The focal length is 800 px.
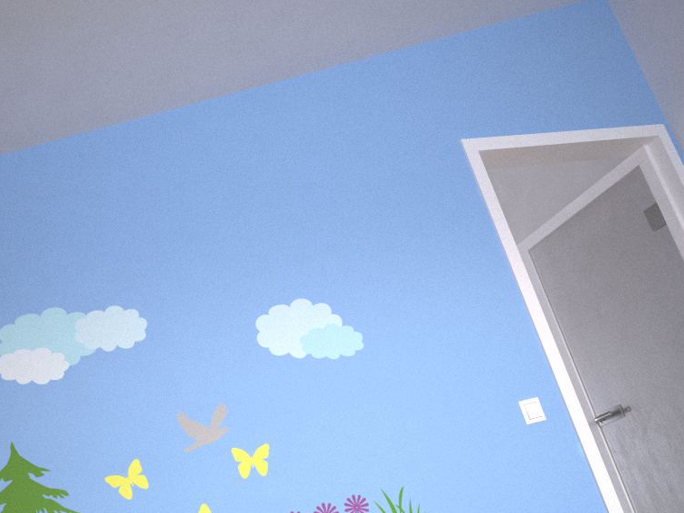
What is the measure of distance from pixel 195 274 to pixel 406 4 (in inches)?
48.6

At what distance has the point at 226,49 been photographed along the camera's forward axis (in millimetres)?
2531

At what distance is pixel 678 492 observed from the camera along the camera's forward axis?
3.47 meters

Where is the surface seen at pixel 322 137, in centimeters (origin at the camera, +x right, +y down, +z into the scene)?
(-7, -41, 283)

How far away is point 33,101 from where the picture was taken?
225 cm

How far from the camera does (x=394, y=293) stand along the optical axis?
265 cm

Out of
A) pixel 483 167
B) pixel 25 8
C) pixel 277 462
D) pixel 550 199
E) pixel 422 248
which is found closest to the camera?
pixel 25 8

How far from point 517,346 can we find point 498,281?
244 mm

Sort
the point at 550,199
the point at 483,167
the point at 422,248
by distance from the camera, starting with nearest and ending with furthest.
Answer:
the point at 422,248
the point at 483,167
the point at 550,199

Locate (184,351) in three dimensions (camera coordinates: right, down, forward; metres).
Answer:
(-0.46, 0.28, 2.30)

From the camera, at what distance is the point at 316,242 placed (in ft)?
8.63

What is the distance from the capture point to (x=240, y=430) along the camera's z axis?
2.25 meters

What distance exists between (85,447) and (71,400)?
5.3 inches

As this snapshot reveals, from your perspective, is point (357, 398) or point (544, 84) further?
point (544, 84)

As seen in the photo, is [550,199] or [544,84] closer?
[544,84]

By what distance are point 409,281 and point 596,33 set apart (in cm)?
167

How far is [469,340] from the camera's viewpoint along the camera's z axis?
2665mm

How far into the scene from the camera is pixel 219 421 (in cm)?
224

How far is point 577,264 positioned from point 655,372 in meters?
0.64

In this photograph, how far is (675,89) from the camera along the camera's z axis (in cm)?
347

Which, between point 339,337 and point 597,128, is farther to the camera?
point 597,128

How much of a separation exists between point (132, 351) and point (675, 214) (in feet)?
7.61

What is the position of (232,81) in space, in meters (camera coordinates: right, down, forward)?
(-0.37, -0.58, 2.72)
